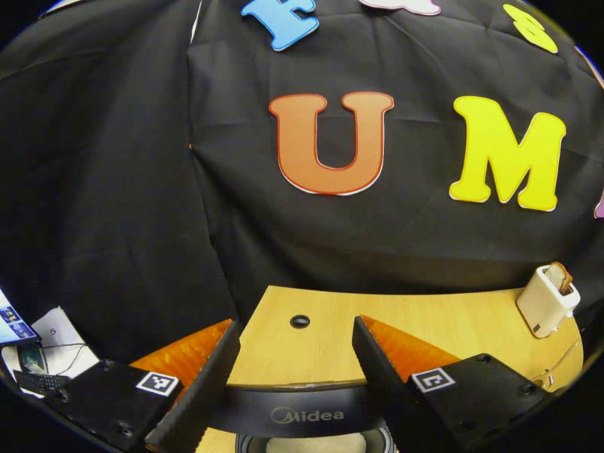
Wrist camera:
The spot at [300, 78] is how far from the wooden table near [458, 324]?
87.5cm
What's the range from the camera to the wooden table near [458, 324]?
49.5cm
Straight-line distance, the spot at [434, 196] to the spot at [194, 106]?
78.7cm
